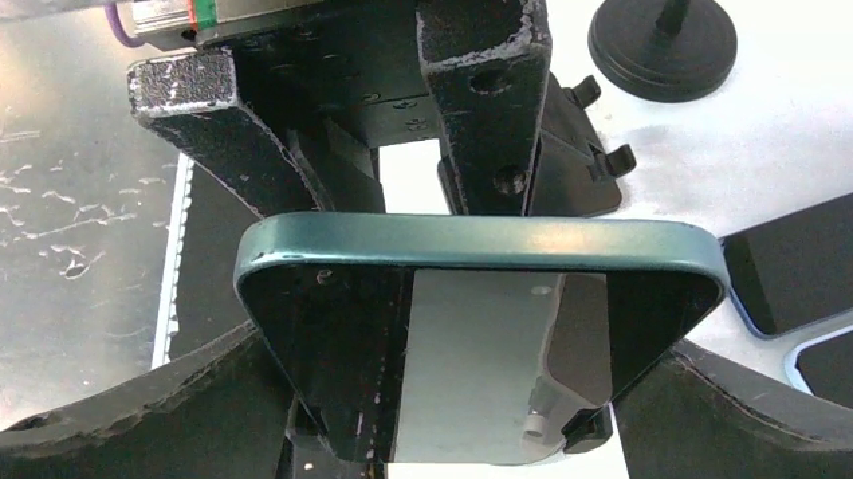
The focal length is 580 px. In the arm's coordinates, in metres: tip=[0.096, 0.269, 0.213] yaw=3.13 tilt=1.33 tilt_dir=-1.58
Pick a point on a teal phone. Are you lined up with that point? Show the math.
Teal phone: pixel (463, 330)
Spot straight below the gripper: (455, 430)
Gap right in the picture ≈ 0.004 m
Gap up in the picture ≈ -0.022 m, ignoring height (the point only appears above the landing spot because of the viewpoint)
Picture right, in the arm's axes = (cos(yaw), sin(yaw)) = (cos(3.13), sin(3.13)) = (-1.000, 0.012)
Picture up, in the arm's axes = (-sin(yaw), cos(yaw)) = (-0.012, -1.000)
Move = gap right * picture right + gap up * picture up = 0.004 * (-1.000, 0.012) + (-0.022) * (-0.012, -1.000) = (-0.004, 0.022) m
New position = tip + move = (0.096, 0.269) + (-0.004, 0.022) = (0.092, 0.291) m
Distance to move = sqrt((-0.004)^2 + 0.022^2) = 0.022 m
Lined up (within 0.02 m)? 0.022 >= 0.02, so no
